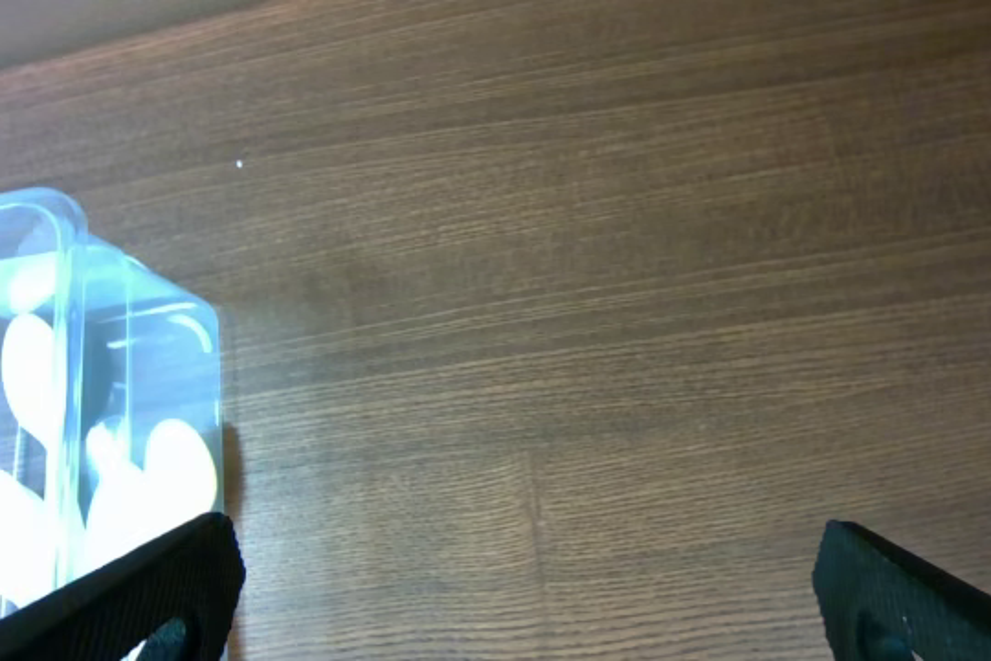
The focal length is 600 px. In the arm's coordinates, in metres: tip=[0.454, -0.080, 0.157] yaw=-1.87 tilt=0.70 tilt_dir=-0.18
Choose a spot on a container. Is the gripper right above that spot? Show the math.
Container: at (81, 340)
Spot straight below the gripper: (564, 511)
Error right in the image ≈ -0.224 m
Error up in the image ≈ 0.073 m
Image right, in the arm's axes = (cos(yaw), sin(yaw)) = (cos(-1.87), sin(-1.87)) = (-0.295, -0.956)
Image up, in the arm's axes = (-sin(yaw), cos(yaw)) = (0.956, -0.295)
Move = error right * image right + error up * image up = -0.224 * (-0.295, -0.956) + 0.073 * (0.956, -0.295) = (0.136, 0.193) m
New position = tip + move = (0.454, -0.080) + (0.136, 0.193) = (0.590, 0.113) m
Length of the move = sqrt(0.136^2 + 0.193^2) = 0.236 m
Lined up (within 0.02 m)? 0.236 >= 0.02, so no
